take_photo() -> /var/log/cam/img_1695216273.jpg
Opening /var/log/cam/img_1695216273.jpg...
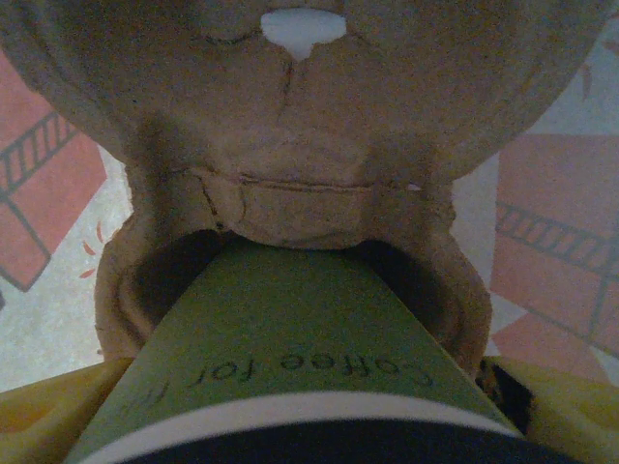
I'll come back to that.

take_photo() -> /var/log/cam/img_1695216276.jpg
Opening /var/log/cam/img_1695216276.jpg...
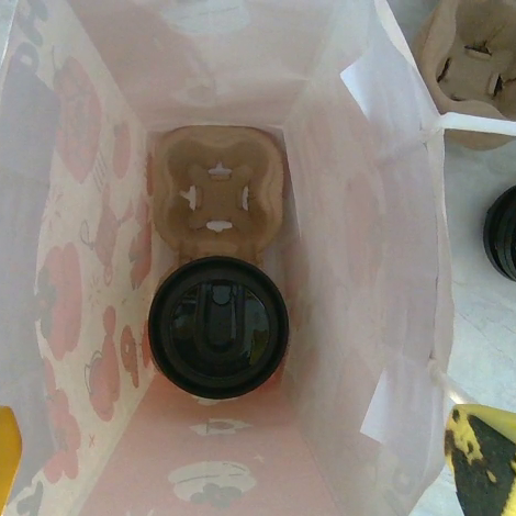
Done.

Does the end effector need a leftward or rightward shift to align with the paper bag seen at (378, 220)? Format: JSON {"value": "right"}
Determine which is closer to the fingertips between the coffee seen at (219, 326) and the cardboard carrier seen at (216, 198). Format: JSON {"value": "coffee"}
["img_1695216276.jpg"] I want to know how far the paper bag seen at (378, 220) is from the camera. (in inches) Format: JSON {"value_in": 7.0}
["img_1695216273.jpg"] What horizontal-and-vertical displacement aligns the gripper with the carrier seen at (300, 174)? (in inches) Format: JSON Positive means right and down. {"right_in": -0.1, "down_in": -1.8}
